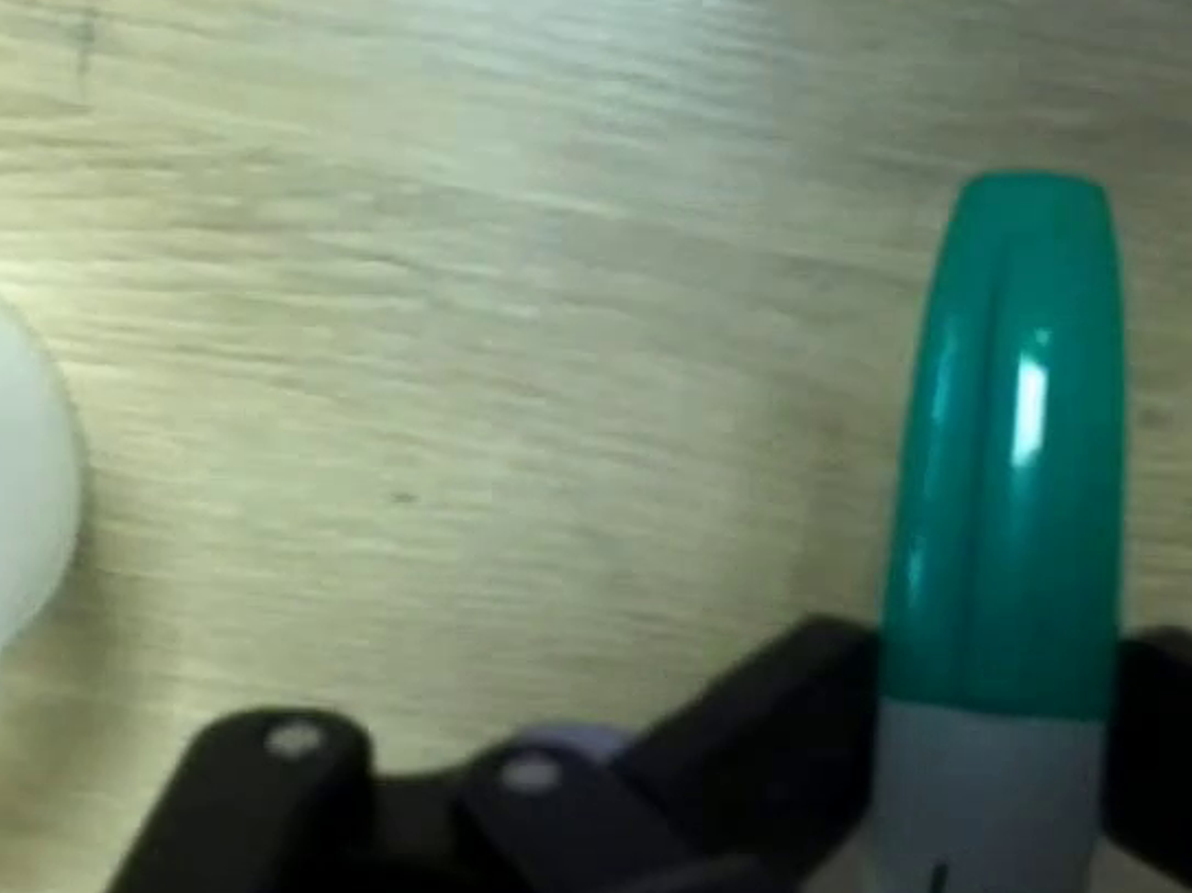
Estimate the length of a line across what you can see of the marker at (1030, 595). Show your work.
Physical size: about 2.1 cm
Opposite edges: (887, 585), (1119, 602)
Size in the image = sqrt((1119 - 887)^2 + (602 - 585)^2) = 233 px
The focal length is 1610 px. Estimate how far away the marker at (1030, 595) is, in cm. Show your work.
Depth = focal length * physical size / size in the image = 1610 * 2.1 / 233 = 14.5 cm
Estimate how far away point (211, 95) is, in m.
0.29
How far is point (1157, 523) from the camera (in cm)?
30.0
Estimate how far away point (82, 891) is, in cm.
32.0
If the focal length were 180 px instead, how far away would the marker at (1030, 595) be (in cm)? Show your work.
Depth = focal length * physical size / size in the image = 180 * 2.1 / 233 = 1.6 cm
